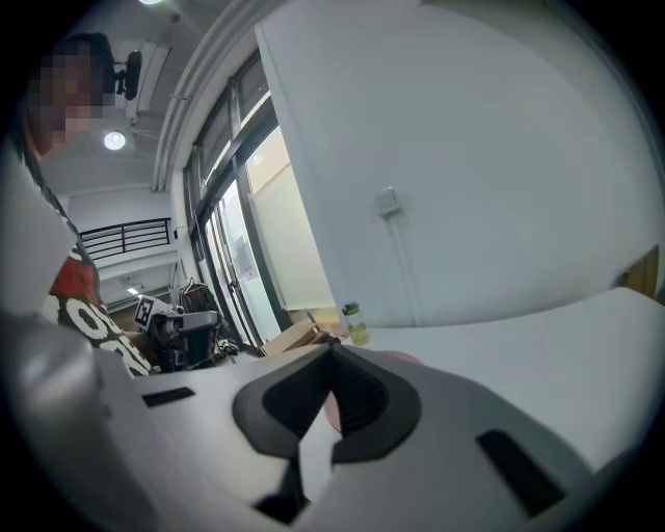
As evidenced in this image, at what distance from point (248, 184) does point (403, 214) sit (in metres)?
1.621

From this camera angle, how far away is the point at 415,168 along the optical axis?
47.7cm

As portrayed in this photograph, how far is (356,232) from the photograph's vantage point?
0.644m

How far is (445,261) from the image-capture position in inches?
19.54

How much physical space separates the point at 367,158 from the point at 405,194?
8.44 inches

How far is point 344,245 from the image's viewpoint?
2.246 feet

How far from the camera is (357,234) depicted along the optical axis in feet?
2.114

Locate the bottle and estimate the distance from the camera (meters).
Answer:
[355, 323], 0.572 meters

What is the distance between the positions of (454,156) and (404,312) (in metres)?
0.622

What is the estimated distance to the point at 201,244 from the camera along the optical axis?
7.601 feet

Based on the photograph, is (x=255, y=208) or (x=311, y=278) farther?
(x=255, y=208)

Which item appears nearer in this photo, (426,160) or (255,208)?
(426,160)

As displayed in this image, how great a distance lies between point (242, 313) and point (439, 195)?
240.9cm

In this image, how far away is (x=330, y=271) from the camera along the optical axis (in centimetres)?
72.5

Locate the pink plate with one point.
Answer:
(403, 356)

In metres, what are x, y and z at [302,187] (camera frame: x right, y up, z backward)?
(-0.151, 0.375, -0.700)

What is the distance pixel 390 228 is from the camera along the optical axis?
0.575 meters

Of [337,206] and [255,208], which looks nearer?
[337,206]

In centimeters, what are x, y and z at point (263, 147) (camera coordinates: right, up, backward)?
(-70.4, 117.8, -126.2)
